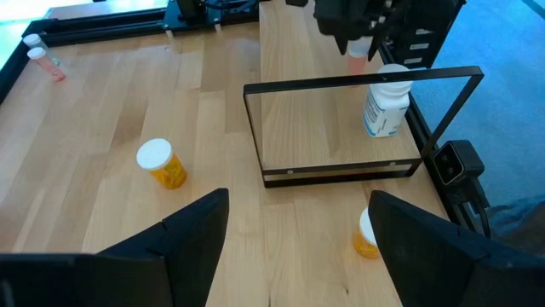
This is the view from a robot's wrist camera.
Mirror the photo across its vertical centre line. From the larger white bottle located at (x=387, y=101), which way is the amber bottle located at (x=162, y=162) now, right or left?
Right.
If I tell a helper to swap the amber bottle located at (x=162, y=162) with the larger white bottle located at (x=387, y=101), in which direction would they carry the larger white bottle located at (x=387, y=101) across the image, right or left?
Left.
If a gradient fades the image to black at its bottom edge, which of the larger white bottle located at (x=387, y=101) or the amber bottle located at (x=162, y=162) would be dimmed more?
The amber bottle.
